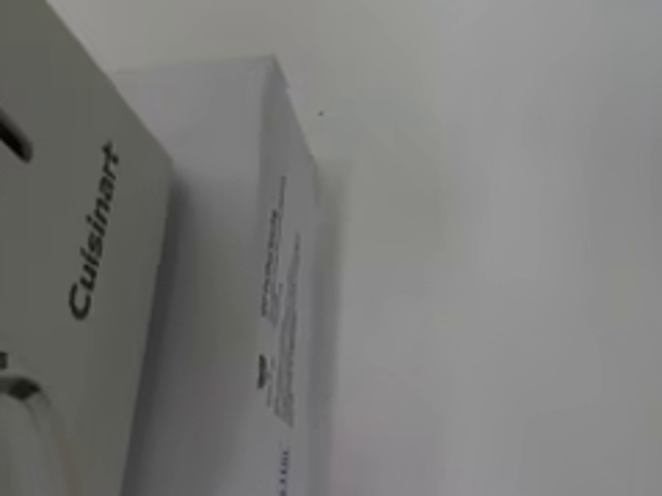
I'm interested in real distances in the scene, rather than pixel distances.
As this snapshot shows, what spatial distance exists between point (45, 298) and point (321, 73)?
182 millimetres

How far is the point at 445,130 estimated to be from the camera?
0.293m

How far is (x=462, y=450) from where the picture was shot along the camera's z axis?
0.786ft

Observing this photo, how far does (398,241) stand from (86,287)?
0.409ft

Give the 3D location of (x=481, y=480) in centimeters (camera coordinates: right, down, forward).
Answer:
(4.2, 6.5, 23.5)

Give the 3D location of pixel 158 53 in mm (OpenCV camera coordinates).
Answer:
(-70, -79, 341)

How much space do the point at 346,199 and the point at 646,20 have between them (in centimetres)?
12.4

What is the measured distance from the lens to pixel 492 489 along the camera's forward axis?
233 millimetres

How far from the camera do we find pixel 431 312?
10.29 inches

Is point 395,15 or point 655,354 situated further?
point 395,15

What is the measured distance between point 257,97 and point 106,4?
159 millimetres

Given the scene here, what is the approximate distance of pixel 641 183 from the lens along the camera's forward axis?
0.873 feet

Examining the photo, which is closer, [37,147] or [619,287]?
[37,147]

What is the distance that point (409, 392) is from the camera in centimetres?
25.1

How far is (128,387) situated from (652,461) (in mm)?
140

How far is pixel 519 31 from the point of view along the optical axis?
30.6 cm

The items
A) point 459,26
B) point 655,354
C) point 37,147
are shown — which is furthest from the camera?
point 459,26

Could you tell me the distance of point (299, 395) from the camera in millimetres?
241

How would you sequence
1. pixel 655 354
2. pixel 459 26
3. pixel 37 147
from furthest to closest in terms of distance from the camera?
1. pixel 459 26
2. pixel 655 354
3. pixel 37 147

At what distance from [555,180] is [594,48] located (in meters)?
0.056

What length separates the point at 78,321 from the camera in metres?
0.170

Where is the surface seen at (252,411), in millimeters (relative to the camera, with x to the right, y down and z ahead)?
(-18, 38, 194)

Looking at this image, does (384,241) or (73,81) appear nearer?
(73,81)
